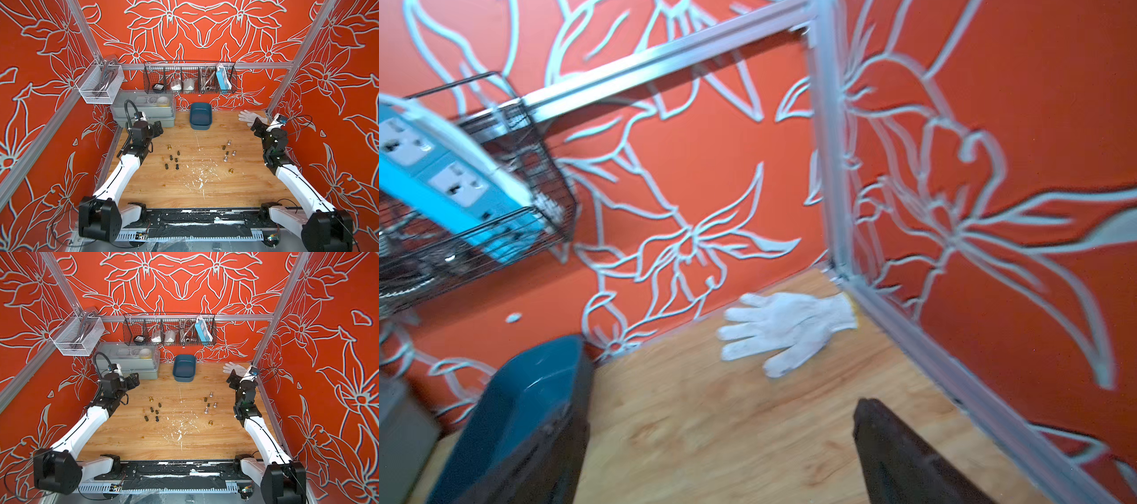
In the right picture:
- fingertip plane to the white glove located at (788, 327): 30 cm.
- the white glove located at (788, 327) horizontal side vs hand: Right.
